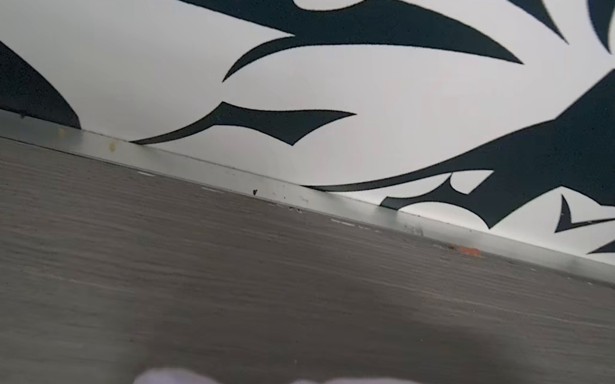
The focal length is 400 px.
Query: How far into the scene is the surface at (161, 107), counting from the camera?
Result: I'd say 30.4 cm.
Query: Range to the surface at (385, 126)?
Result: That's 29.8 cm.
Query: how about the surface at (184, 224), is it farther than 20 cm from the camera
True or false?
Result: True.
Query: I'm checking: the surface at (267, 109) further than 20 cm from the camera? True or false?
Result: True.
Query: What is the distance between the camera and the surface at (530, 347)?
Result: It's about 33.7 cm away.
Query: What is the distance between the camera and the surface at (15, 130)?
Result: Close to 31.3 cm.
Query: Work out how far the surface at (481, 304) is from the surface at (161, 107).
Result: Close to 30.3 cm.
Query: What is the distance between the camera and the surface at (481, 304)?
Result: Estimated at 34.1 cm.
